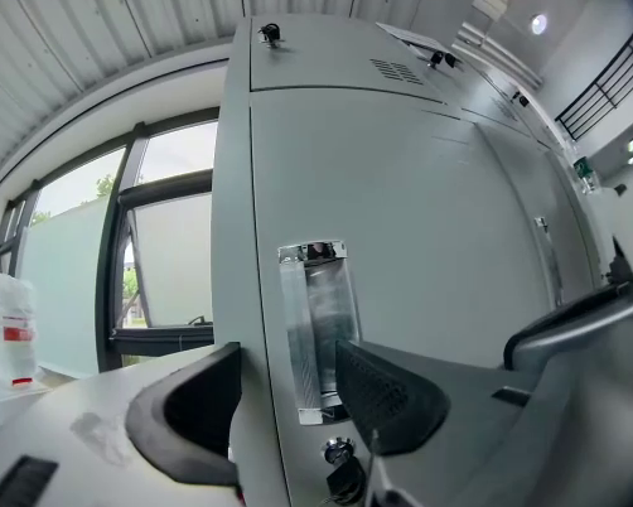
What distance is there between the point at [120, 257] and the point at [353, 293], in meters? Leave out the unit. 1.248
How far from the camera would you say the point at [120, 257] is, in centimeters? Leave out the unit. 72.4
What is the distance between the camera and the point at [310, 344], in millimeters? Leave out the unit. 107
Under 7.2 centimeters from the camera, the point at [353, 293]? no
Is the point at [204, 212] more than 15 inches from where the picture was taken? yes
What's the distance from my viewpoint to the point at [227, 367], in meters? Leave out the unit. 0.070
